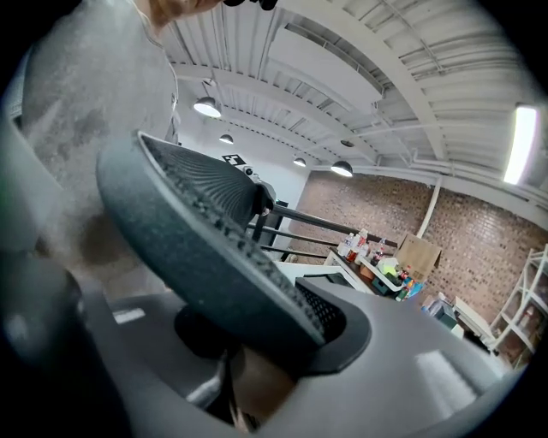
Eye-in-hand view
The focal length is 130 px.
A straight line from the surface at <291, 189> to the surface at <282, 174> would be 92 cm long.
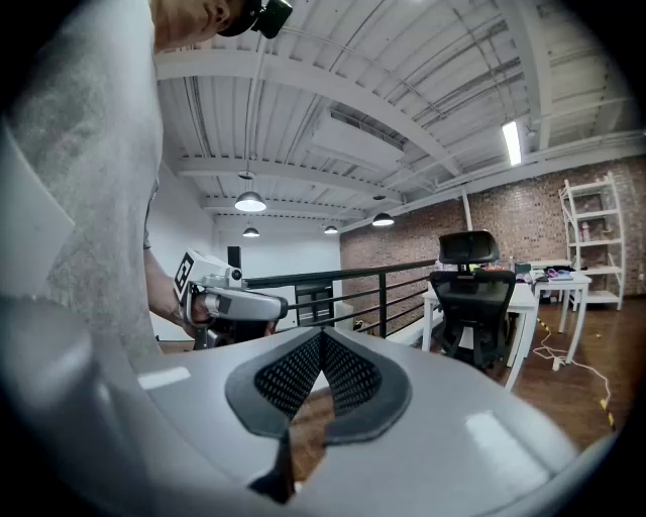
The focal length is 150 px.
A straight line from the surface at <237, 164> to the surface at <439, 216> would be 477 cm long.
